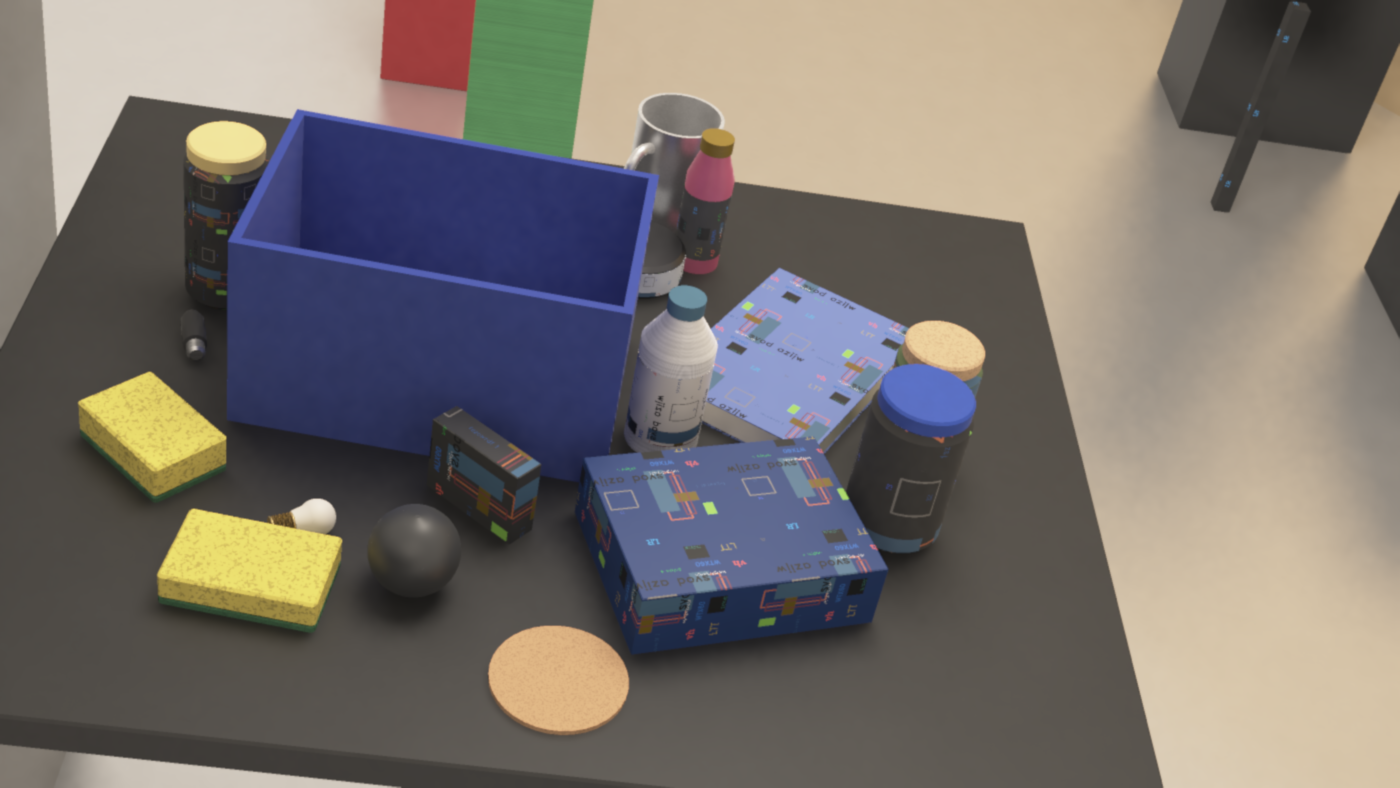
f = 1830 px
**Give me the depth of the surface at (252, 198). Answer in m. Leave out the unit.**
1.38

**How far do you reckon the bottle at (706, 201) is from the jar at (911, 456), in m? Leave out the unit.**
0.39

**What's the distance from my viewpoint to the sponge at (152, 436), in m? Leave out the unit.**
1.36

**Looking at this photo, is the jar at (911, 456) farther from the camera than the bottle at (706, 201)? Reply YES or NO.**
NO

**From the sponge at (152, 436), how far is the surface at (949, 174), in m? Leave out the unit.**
2.59

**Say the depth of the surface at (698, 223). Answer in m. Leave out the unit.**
1.67

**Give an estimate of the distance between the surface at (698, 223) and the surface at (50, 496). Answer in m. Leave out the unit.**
0.62

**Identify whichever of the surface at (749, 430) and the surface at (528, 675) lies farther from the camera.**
surface at (749, 430)

